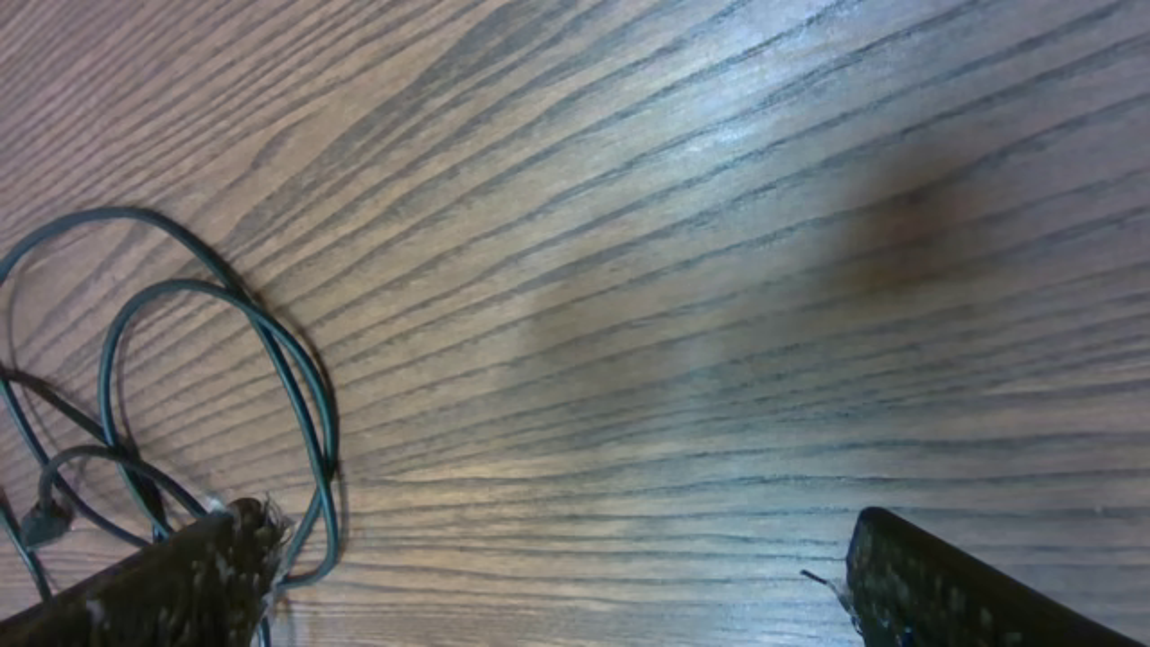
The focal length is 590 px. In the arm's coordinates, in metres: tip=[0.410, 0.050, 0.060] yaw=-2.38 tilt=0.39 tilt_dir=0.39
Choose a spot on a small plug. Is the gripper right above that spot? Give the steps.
Small plug: at (45, 522)
Going straight down, the gripper lands at: (662, 383)
Error right in the image ≈ -0.322 m
Error up in the image ≈ -0.129 m
Image right, in the arm's axes = (cos(yaw), sin(yaw)) = (cos(-2.38), sin(-2.38)) = (-0.724, -0.690)
Image up, in the arm's axes = (-sin(yaw), cos(yaw)) = (0.690, -0.724)
Move = error right × image right + error up × image up = -0.322 × (-0.724, -0.690) + (-0.129) × (0.690, -0.724) = (0.144, 0.316) m
Target = tip + move = (0.410, 0.050) + (0.144, 0.316) = (0.554, 0.366) m
Distance to move = √(0.144² + 0.316²) = 0.347 m
Lined up (within 0.02 m)? 0.347 ≥ 0.02, so no
